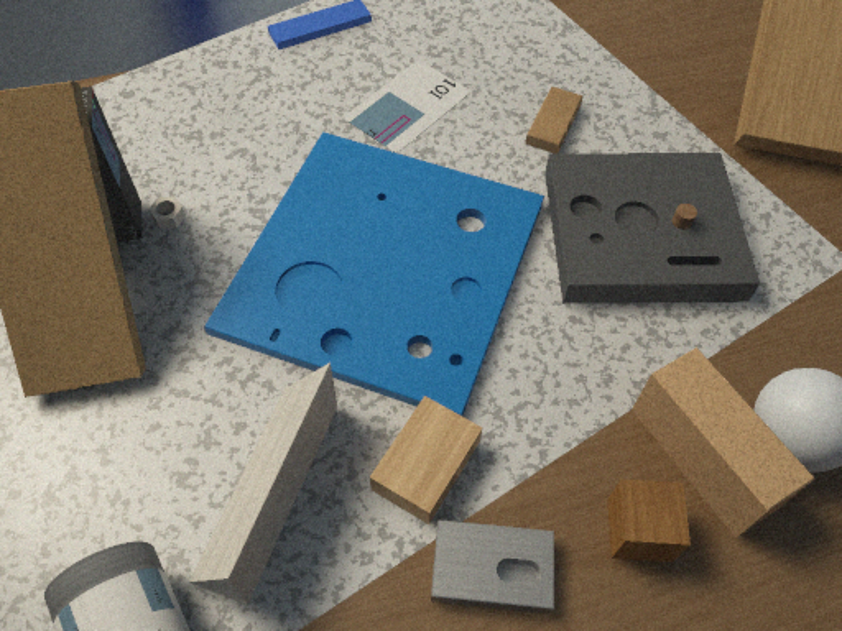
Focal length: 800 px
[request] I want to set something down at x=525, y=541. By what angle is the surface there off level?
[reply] Approx. 0°.
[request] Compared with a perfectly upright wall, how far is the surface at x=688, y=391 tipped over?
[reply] Approx. 90°.
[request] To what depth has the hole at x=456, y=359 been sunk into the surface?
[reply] Approx. 7 mm.
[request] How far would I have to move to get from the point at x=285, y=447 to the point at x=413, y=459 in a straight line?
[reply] Approx. 71 mm.
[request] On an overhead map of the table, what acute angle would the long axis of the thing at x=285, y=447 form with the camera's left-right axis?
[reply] Approx. 71°.
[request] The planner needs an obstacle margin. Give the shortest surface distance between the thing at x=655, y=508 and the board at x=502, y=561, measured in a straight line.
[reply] Approx. 32 mm.
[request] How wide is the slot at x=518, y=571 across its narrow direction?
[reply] Approx. 13 mm.
